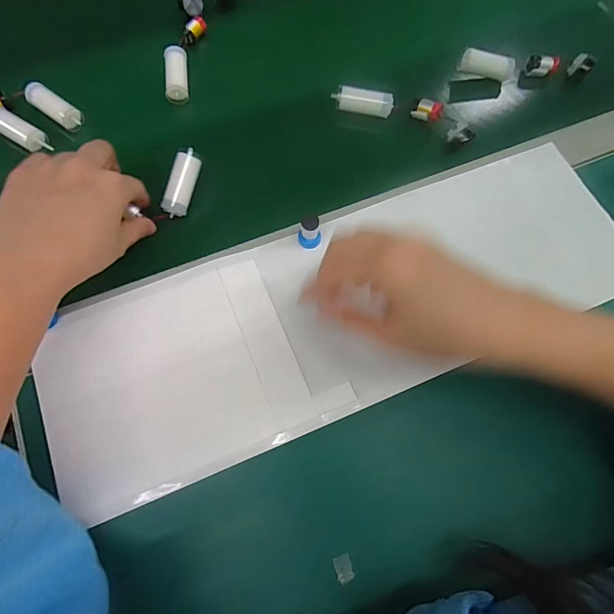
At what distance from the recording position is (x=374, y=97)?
375 millimetres

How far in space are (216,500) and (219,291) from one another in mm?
167

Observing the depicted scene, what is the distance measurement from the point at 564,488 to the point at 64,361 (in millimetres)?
364

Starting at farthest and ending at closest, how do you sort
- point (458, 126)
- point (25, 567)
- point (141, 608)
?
point (458, 126) → point (141, 608) → point (25, 567)

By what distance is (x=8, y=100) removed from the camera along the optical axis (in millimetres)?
376

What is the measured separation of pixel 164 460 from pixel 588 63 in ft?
1.671

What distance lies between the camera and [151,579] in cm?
27.0

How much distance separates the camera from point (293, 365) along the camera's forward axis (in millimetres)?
300

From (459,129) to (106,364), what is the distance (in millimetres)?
353

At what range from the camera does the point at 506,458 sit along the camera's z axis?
0.997 feet

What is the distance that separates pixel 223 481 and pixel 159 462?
7.2 cm

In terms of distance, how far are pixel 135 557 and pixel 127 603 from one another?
26 mm

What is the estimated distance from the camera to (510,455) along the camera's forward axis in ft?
0.992

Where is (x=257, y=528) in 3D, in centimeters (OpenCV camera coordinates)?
(-4.0, 17.8, 32.6)

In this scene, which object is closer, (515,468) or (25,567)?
(25,567)

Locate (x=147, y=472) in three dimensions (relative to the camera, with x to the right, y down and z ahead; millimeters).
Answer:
(-108, 113, 275)

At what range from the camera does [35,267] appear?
22.7cm

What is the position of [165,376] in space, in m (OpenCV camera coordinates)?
(-0.105, 0.052, 0.300)

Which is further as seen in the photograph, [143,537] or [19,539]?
[143,537]

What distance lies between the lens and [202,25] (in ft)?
1.337

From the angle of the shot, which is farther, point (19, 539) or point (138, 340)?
point (138, 340)

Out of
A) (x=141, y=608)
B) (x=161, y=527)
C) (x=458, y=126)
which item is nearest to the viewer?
(x=141, y=608)

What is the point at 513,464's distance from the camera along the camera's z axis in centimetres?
30.0
